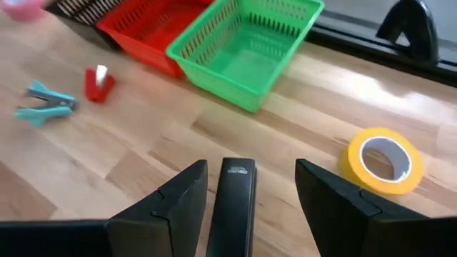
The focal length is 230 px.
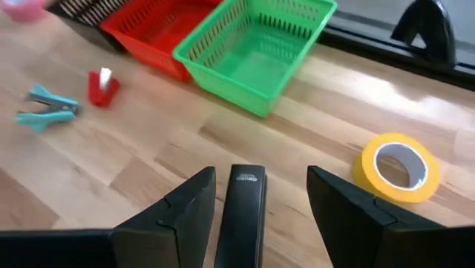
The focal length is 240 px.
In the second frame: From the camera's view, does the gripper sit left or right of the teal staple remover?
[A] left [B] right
B

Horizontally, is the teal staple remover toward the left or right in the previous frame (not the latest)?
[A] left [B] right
A

